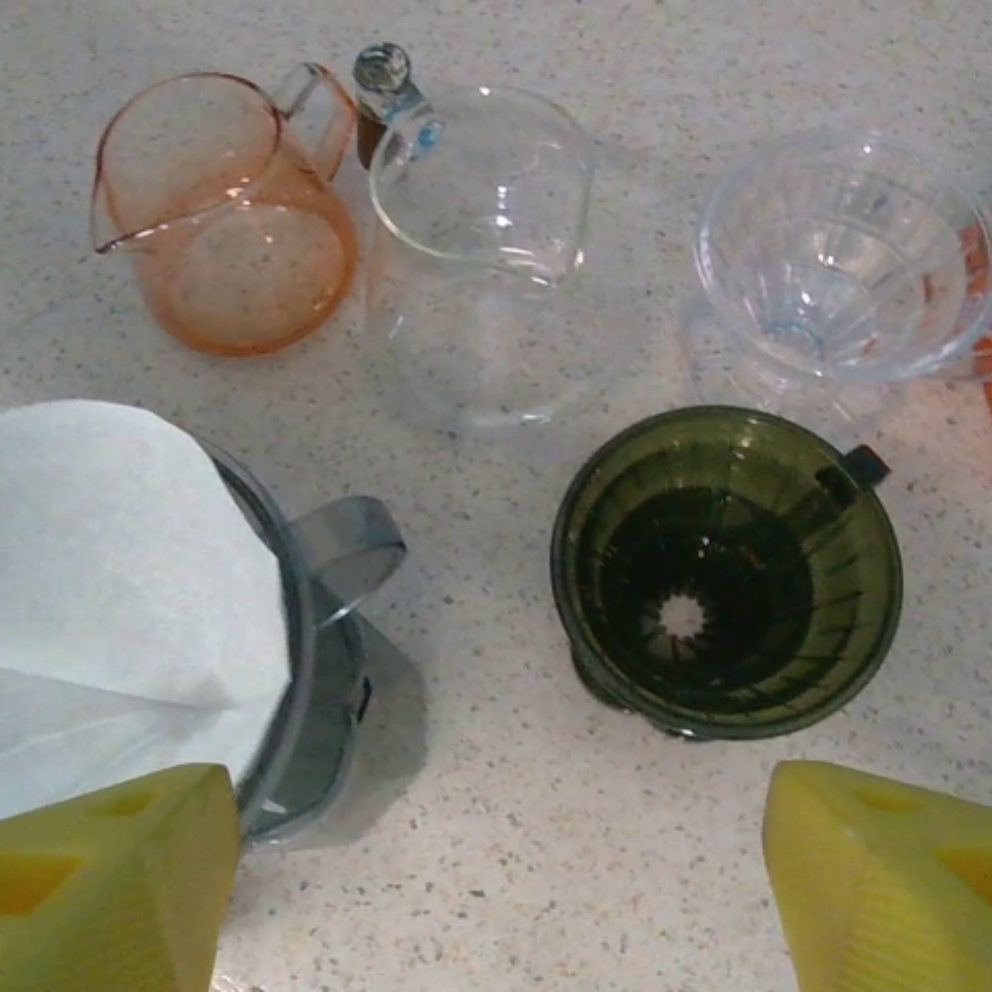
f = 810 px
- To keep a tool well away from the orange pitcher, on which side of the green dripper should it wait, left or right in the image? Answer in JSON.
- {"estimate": "right"}
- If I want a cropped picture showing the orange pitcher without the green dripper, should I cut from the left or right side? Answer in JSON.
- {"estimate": "right"}
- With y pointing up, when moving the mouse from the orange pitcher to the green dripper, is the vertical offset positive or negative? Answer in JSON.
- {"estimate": "negative"}
